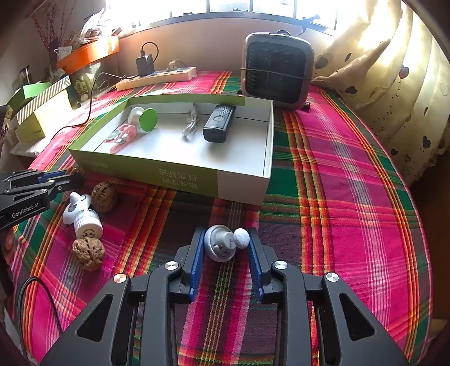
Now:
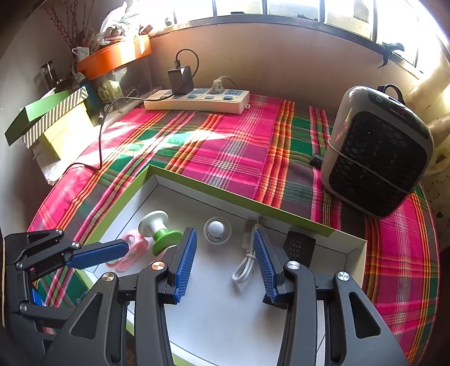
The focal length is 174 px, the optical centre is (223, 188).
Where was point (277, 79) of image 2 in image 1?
[218, 58]
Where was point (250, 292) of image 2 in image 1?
[197, 139]
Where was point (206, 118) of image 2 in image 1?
[164, 85]
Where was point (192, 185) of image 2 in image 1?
[157, 99]
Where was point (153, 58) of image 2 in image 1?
[120, 56]
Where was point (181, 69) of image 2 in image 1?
[146, 56]
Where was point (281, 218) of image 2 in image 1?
[210, 99]
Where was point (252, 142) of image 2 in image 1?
[196, 89]
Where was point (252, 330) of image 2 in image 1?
[201, 158]
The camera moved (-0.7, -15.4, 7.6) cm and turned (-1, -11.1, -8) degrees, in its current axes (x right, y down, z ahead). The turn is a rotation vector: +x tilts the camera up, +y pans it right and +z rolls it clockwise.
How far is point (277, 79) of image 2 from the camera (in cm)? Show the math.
Match in image 1: (218, 58)
Lens distortion: too large to triangulate
Depth by eye ~ 36.4 cm
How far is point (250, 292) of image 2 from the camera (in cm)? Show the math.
Match in image 1: (197, 139)
Lens distortion: too large to triangulate
Depth by eye ~ 12.9 cm
